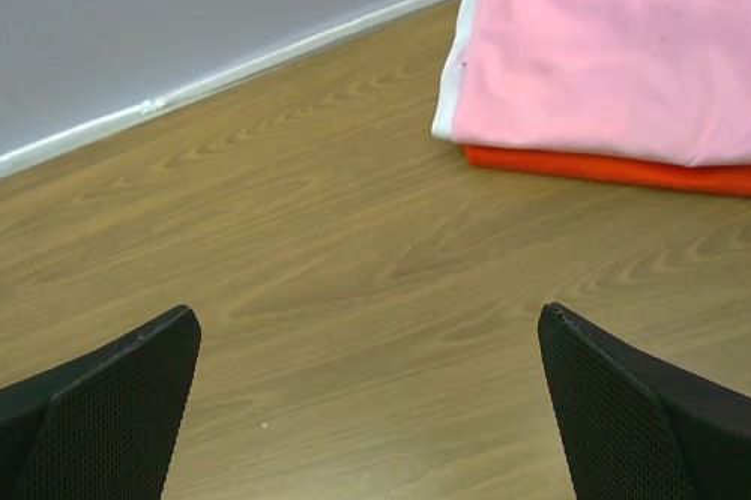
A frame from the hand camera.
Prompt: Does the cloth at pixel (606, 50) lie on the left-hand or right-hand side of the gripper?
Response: right

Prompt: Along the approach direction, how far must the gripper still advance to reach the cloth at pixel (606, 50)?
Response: 28.0cm

